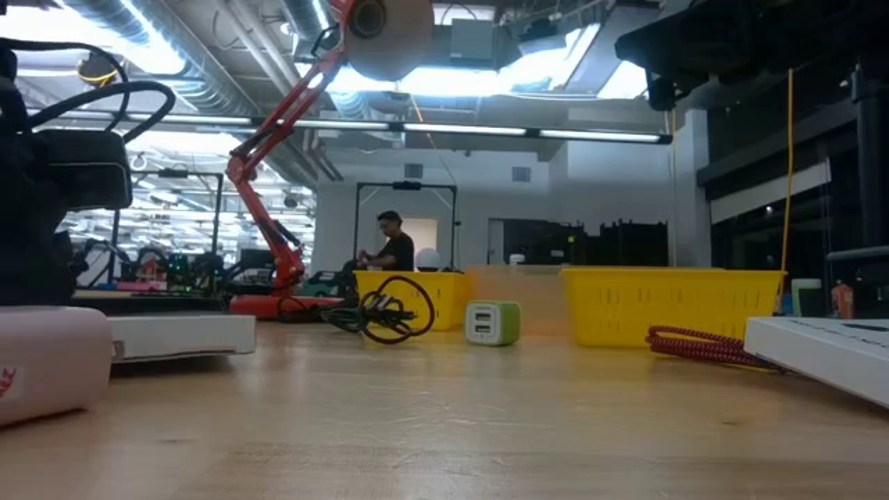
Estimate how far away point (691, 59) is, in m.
0.298
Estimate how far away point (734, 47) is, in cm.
29.2
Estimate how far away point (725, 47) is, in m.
0.294
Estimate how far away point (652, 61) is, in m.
0.312
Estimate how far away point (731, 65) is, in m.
0.297
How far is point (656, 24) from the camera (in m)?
0.299
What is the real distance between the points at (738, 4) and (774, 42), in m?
0.033
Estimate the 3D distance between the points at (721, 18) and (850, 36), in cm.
9.6
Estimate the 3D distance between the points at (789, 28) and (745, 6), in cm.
4.3
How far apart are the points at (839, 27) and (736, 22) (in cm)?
5.8
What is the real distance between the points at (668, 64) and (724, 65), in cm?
3.4
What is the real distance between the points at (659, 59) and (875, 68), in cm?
18.1
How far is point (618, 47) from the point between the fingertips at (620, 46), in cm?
0.2
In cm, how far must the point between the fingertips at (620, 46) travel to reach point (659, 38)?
2.4
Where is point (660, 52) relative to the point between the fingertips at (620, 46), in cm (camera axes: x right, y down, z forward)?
2.4, 0.7, -0.7
